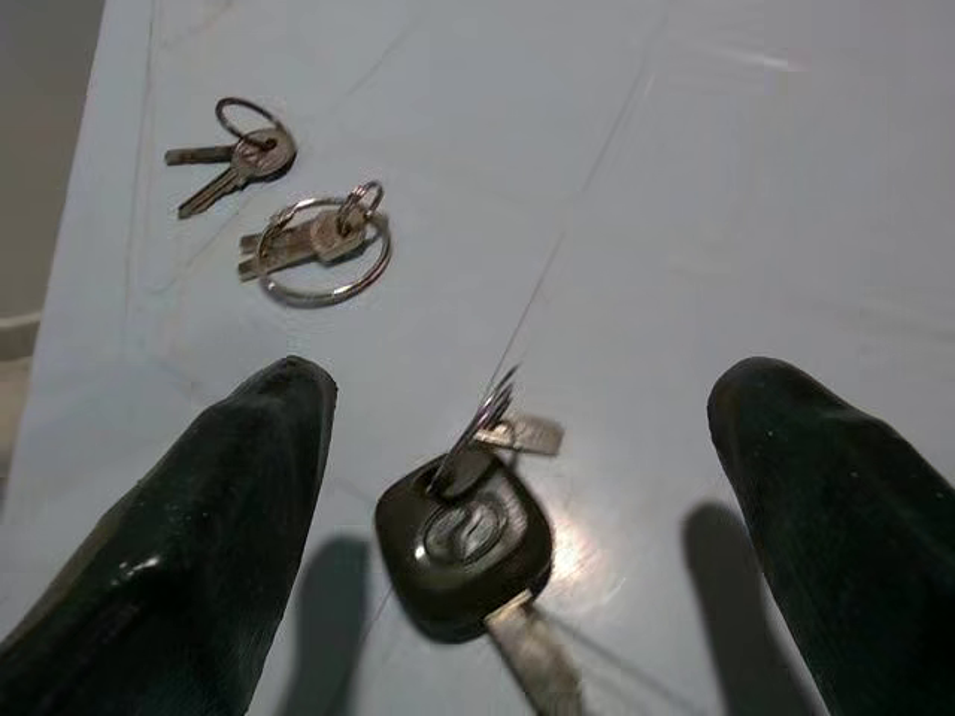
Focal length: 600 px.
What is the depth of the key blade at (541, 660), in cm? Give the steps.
Physical size ≈ 1.0 cm
Edges: (516, 676), (562, 648)
Size in pixels = √((562 - 516)² + (676 - 648)²) = 54 px
Depth = focal length · physical size / size in pixels = 600 · 1.0 / 54 = 11.1 cm
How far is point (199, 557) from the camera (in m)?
0.06
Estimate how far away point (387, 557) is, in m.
0.13
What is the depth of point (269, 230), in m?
0.19
